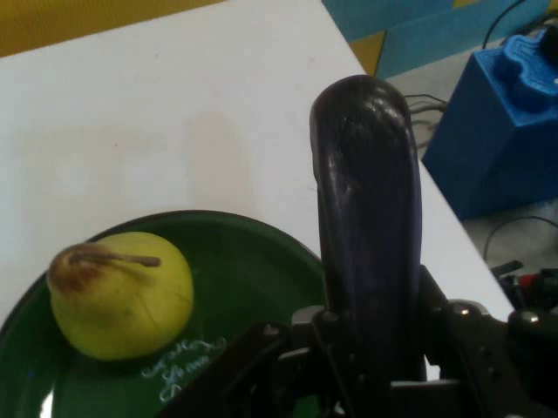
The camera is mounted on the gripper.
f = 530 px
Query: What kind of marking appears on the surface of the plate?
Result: White cursive lettering
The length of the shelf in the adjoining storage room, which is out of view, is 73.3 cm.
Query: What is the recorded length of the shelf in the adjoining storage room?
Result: The recorded length of the shelf is 73.3 cm.
Query: Checking: how far is the green plate seen at (254, 271) from my camera right now?
Result: About 35.6cm.
Query: Give me the depth of the pear seen at (123, 292).
Result: The pear seen at (123, 292) sits about 27.8cm away.
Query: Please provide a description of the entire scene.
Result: A dark purple eggplant stands upright at the jaws of a black gripper, next to a dark green plate with a yellowish-green pear on it. The plate rests on a white surface. Beyond the edge of that surface are a blue block-like object and several dark cables.
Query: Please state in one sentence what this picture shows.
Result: A robotic gripper is at an eggplant above a white table, beside a green plate that holds a pear.
